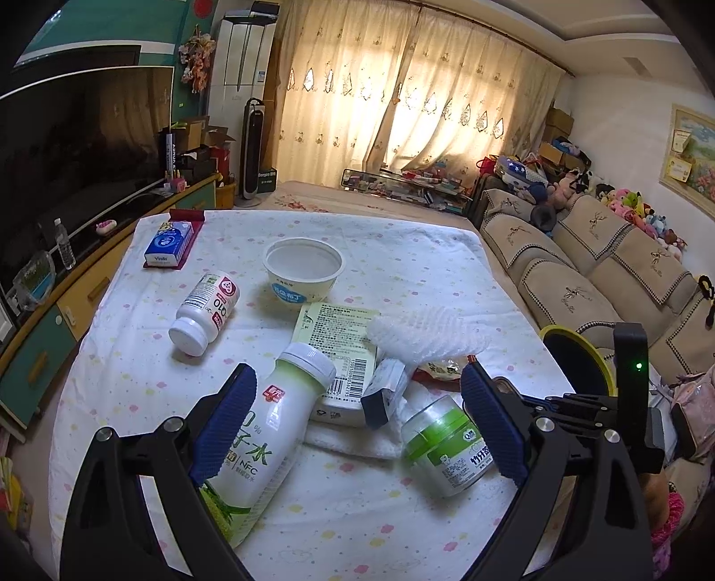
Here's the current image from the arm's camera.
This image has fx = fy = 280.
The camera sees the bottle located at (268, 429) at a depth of 5.3in.
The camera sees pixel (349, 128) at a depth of 93.5in.
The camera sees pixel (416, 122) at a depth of 91.0in.
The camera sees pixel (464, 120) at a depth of 87.4in.
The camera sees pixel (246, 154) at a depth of 79.0in.
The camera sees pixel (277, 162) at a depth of 100.0in.
